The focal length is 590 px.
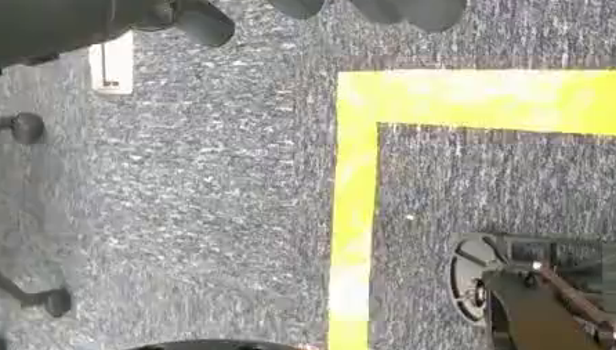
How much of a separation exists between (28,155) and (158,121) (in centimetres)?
35.2

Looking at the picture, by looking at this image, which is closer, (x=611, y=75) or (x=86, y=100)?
(x=611, y=75)

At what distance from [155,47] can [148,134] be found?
129mm

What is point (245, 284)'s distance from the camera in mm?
810

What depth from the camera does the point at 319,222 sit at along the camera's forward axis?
2.403 ft

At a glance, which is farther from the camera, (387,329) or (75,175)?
(75,175)

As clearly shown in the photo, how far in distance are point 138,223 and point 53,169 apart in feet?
0.759

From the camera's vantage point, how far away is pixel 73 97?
991mm

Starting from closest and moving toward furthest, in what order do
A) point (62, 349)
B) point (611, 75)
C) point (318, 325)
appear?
point (611, 75) → point (318, 325) → point (62, 349)

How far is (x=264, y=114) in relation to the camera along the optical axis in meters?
0.768

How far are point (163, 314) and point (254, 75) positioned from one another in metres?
0.401

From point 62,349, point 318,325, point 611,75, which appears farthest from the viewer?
point 62,349

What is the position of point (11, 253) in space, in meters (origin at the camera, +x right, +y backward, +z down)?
(-0.572, -1.142, 0.152)

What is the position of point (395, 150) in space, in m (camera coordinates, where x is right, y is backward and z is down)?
(0.098, -0.664, -0.028)

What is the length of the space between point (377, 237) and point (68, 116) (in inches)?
23.80

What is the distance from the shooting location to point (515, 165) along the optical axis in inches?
23.17

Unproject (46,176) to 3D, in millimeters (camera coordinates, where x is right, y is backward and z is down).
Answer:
(-464, -1054, 3)

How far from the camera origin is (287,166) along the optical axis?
753 mm

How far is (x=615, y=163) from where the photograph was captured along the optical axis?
1.760 feet

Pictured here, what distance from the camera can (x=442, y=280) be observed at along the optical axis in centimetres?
64.3

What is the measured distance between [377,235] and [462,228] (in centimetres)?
10.3

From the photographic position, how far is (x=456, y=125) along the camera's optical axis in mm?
621
